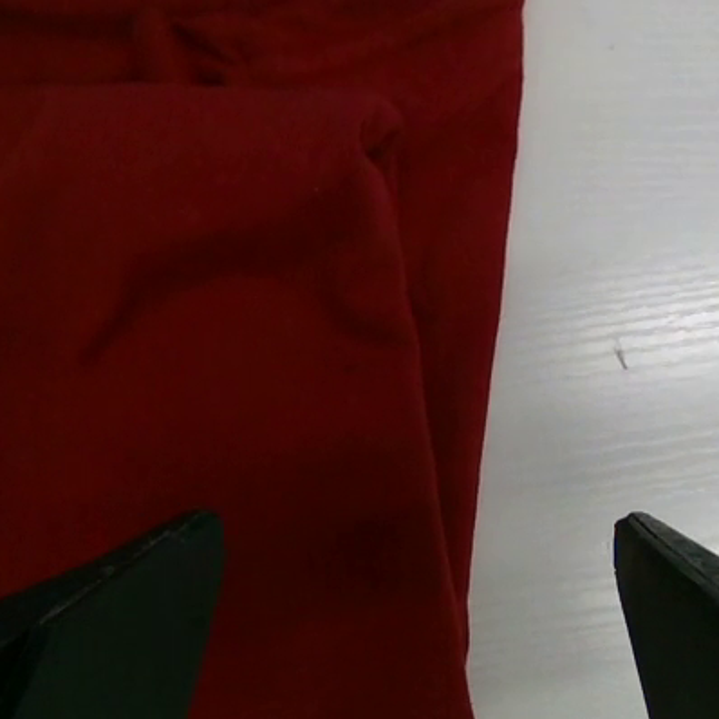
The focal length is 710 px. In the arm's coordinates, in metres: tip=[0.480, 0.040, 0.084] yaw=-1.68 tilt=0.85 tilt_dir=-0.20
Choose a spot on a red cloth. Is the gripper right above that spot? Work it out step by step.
Red cloth: at (158, 293)
Where the gripper would land: (408, 499)
Offset right in the image ≈ -0.062 m
Offset up in the image ≈ 0.053 m
Image right, in the arm's axes = (cos(yaw), sin(yaw)) = (cos(-1.68), sin(-1.68)) = (-0.109, -0.994)
Image up, in the arm's axes = (-sin(yaw), cos(yaw)) = (0.994, -0.109)
Move = offset right * image right + offset up * image up = -0.062 * (-0.109, -0.994) + 0.053 * (0.994, -0.109) = (0.059, 0.056) m
Goal = tip + move = (0.480, 0.040) + (0.059, 0.056) = (0.539, 0.096) m
Length of the move = sqrt(0.059^2 + 0.056^2) = 0.081 m
Lined up (within 0.02 m)? 0.081 >= 0.02, so no
